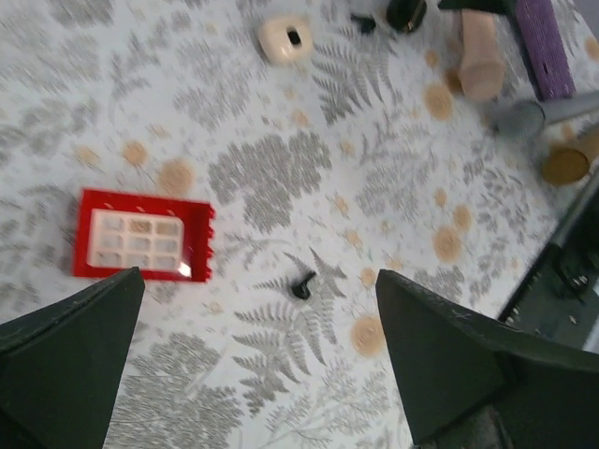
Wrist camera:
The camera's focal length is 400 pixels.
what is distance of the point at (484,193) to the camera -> 51.3 cm
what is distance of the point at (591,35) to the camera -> 68.2 cm
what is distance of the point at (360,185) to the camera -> 42.8 cm
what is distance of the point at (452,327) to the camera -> 9.4 cm
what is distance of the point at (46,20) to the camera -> 30.8 cm
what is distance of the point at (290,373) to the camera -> 36.0 cm
